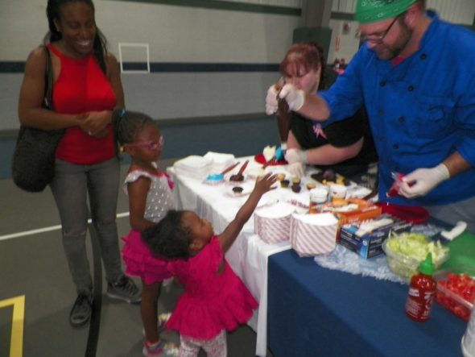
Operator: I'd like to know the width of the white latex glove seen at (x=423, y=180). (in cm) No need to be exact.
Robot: 9 cm
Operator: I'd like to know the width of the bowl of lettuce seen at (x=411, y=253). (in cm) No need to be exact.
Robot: 20 cm
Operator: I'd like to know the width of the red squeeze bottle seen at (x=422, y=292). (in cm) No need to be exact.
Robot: 7 cm
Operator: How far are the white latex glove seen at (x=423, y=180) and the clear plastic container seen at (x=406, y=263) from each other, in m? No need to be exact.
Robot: 0.35 m
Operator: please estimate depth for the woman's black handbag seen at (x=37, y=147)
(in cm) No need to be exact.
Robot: 203 cm
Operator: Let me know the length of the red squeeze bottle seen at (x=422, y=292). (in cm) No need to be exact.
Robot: 20 cm
